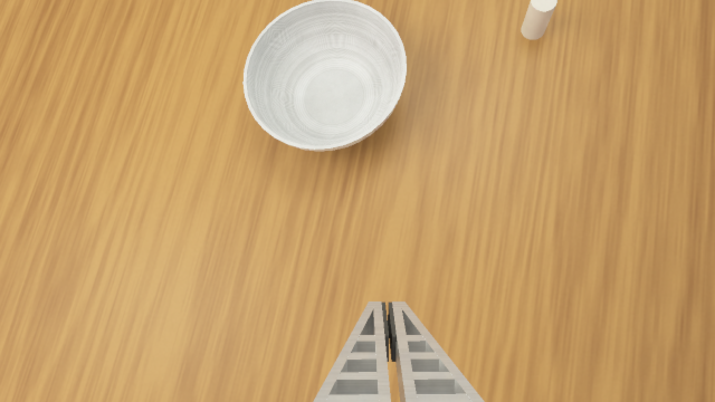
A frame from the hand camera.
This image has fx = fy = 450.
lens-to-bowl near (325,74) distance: 46.1 cm.
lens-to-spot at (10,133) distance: 50.6 cm.
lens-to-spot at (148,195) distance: 46.2 cm.
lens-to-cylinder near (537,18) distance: 41.0 cm.
